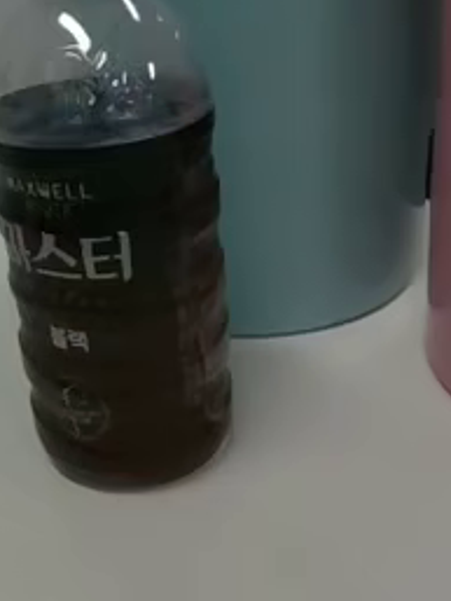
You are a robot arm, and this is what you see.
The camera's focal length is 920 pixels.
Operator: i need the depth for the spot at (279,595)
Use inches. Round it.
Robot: about 10 inches
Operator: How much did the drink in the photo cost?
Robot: The photo doesn't show a price, so I can't tell.
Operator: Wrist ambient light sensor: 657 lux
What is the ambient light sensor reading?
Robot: 657 lux
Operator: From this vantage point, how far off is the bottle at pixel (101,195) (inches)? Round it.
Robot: about 10 inches
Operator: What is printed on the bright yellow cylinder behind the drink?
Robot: That cylinder is teal, not yellow, and no printing is visible on it.
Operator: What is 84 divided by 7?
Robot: 12
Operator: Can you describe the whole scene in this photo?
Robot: A clear plastic bottle of dark liquid with Korean lettering stands on a pale, whitish surface. Behind it is a large teal cylindrical object, and part of a pink object shows at the right edge.
